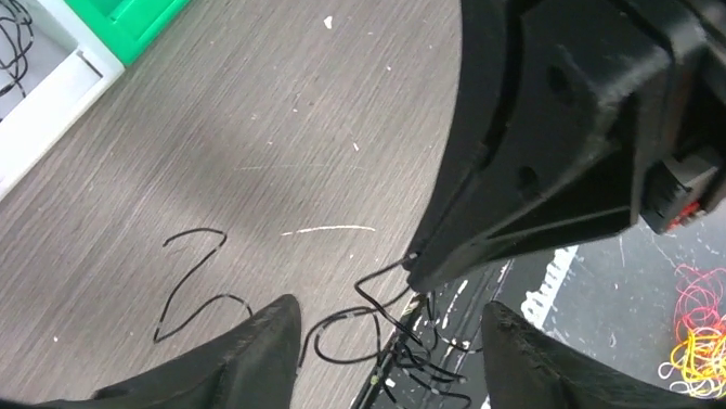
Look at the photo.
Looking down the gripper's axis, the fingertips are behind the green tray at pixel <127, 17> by 22 cm.
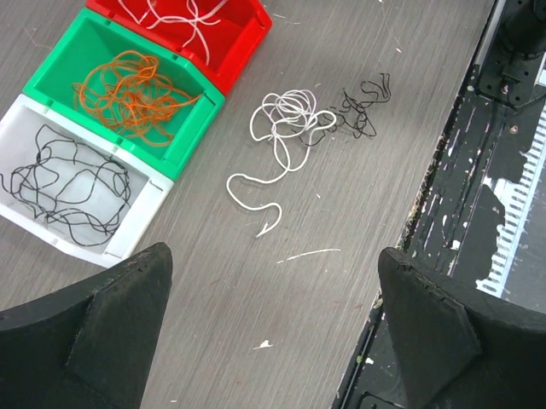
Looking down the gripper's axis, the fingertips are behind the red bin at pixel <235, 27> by 42 cm.
